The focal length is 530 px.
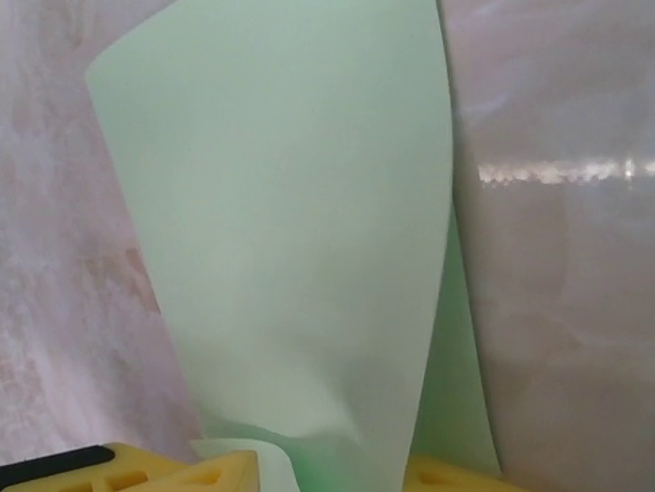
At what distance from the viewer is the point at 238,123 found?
0.115m

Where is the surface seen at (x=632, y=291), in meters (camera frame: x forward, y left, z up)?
(0.066, -0.038, -0.006)

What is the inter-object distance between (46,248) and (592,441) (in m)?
0.213

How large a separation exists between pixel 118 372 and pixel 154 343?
37mm

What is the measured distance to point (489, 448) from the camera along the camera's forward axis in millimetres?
84

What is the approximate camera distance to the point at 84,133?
0.171 meters

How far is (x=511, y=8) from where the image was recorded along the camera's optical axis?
0.234ft

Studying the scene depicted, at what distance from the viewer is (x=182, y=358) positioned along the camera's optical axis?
151 millimetres

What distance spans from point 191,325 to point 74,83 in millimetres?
89

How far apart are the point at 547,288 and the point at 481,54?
0.034 meters

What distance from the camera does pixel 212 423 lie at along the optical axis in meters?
0.145

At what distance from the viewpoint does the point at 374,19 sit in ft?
0.282

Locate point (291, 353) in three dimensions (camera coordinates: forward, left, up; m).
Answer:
(0.115, 0.008, -0.024)

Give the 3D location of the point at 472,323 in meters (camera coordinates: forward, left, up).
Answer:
(0.083, -0.022, -0.012)

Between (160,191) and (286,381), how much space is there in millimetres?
63

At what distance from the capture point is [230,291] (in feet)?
0.419

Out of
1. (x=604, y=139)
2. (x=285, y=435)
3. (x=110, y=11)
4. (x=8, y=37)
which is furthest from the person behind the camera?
(x=8, y=37)

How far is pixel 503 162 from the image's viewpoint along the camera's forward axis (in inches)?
2.96

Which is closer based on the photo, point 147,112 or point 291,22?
point 291,22

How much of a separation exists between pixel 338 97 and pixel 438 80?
20mm

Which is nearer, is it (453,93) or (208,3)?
(453,93)

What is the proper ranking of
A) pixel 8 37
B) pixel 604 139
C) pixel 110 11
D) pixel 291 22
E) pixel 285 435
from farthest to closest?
pixel 8 37 > pixel 110 11 > pixel 285 435 > pixel 291 22 > pixel 604 139

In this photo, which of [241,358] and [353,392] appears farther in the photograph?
[241,358]
